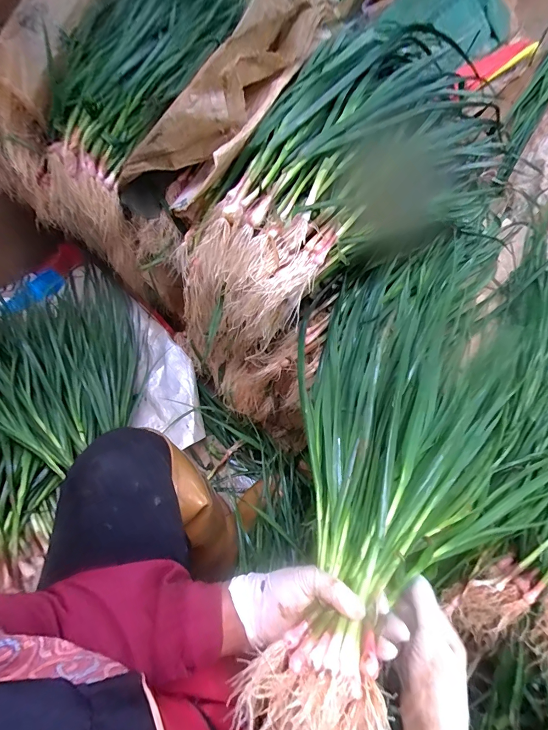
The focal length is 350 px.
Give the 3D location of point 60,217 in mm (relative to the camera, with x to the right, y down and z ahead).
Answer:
(-465, -323, 773)

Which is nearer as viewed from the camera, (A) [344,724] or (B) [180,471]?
(A) [344,724]

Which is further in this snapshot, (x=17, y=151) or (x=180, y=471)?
(x=17, y=151)

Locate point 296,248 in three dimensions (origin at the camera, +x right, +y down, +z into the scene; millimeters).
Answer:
(31, -158, 481)

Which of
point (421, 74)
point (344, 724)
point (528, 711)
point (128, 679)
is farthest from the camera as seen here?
point (421, 74)

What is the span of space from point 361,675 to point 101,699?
20.8 centimetres

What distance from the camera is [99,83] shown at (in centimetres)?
64.1

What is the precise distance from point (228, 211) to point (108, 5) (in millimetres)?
477

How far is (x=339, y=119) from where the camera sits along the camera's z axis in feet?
1.701

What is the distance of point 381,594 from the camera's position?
0.347m

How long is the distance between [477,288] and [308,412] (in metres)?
0.395

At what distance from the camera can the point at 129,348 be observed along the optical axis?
905mm

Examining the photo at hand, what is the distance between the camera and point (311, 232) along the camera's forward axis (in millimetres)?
489

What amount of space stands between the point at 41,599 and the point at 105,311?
2.528ft

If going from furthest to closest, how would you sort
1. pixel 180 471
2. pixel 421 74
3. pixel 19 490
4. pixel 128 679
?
1. pixel 19 490
2. pixel 421 74
3. pixel 180 471
4. pixel 128 679

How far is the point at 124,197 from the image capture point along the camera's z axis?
68.0cm

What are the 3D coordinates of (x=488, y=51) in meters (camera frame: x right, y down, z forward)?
(0.603, -0.880, 0.995)

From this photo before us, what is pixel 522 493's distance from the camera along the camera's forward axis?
0.453 m

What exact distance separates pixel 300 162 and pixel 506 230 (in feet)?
1.633

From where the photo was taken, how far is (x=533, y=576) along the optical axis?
0.476 metres

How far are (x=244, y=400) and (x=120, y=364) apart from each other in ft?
1.302

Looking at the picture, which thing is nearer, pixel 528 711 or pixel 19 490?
pixel 528 711

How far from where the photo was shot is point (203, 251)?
54.0cm
